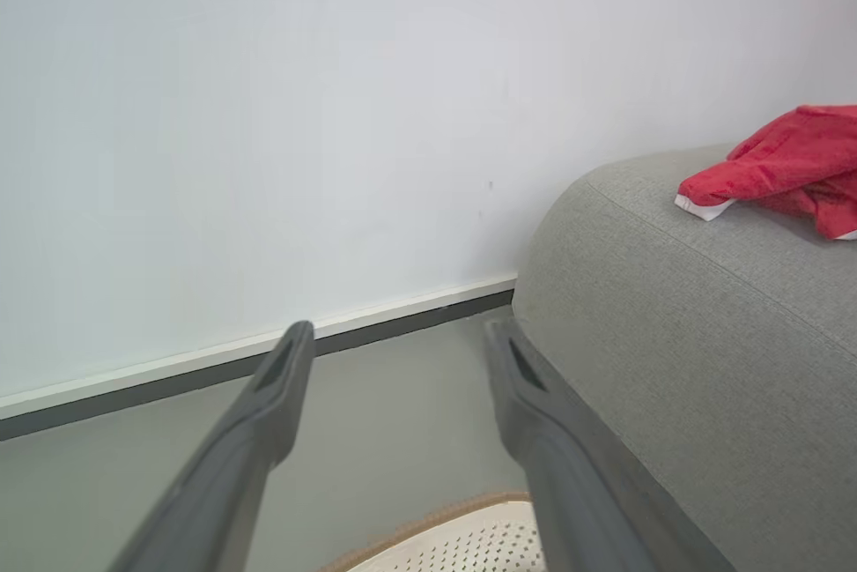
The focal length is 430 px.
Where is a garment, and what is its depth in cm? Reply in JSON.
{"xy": [828, 166], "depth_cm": 33.1}
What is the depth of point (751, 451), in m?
0.349
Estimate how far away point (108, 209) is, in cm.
42.5
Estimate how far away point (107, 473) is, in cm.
51.1
